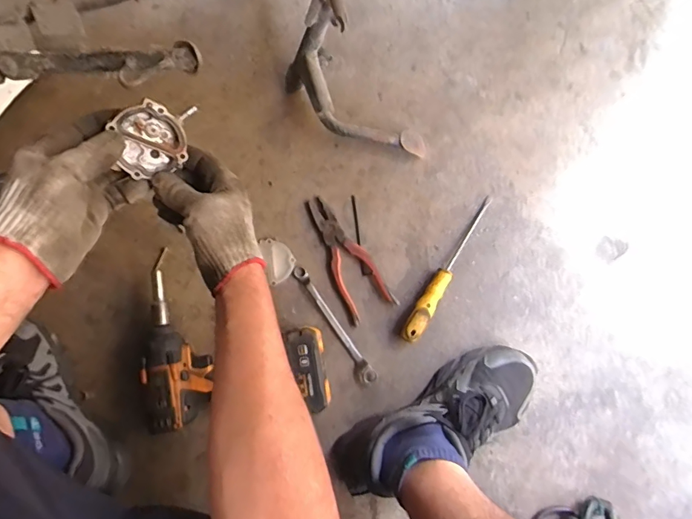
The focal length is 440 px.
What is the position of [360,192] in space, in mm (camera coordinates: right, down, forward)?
(23, -103, 681)

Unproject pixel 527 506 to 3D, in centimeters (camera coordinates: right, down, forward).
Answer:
(25.8, 35.0, 62.8)

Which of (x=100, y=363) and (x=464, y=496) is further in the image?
(x=100, y=363)

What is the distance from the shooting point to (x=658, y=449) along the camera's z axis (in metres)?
0.66

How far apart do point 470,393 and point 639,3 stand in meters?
0.72

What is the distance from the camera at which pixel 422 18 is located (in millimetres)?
742

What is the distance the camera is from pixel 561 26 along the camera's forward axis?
731 millimetres

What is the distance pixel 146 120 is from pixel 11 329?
0.20 metres

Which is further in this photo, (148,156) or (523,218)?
(523,218)

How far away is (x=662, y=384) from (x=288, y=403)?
60.6 cm

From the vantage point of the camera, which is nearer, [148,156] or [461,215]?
[148,156]

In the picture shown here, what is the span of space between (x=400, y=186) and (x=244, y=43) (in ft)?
1.15

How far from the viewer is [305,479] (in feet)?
1.03

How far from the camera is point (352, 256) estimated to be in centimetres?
65.3

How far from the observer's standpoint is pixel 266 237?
2.217 feet

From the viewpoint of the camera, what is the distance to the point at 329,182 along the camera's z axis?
68.0 centimetres

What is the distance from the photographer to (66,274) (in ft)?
1.18

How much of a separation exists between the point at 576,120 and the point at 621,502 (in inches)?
22.86

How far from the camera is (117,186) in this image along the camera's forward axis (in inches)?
16.44

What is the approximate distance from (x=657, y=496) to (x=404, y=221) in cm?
54.4

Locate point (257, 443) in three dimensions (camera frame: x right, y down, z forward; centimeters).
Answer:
(-6.5, 13.5, 32.6)

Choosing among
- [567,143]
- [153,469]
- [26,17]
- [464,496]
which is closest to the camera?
[464,496]

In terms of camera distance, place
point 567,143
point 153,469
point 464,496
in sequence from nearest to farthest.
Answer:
1. point 464,496
2. point 153,469
3. point 567,143
